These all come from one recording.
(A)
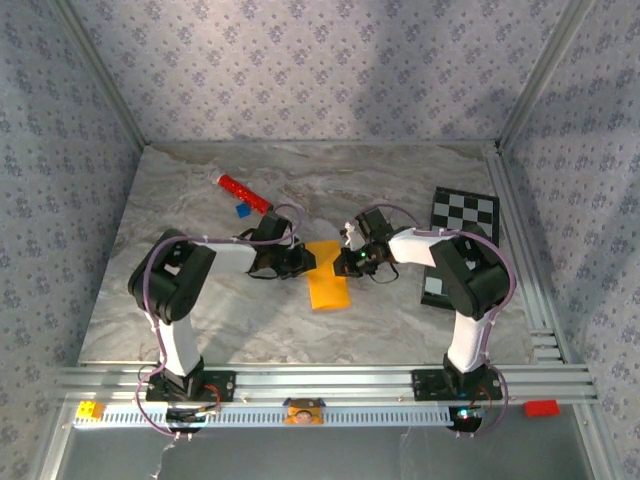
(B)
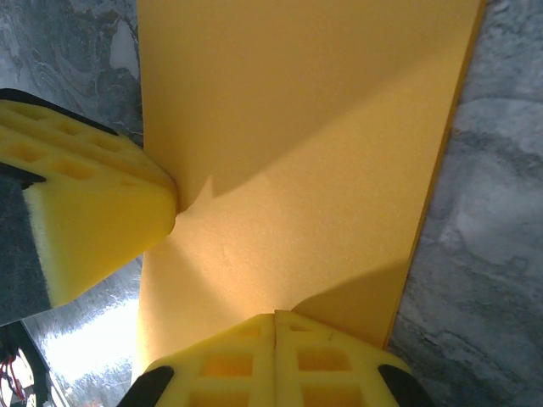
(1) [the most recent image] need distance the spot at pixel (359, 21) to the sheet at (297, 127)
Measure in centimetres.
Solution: 2.5 cm
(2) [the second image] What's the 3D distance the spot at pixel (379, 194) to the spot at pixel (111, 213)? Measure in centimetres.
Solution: 6.9 cm
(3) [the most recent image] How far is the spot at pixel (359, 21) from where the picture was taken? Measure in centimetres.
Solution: 6.4 cm
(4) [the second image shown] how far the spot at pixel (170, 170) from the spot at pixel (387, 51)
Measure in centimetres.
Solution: 7.9 cm
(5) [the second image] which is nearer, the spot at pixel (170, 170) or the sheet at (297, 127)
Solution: the sheet at (297, 127)
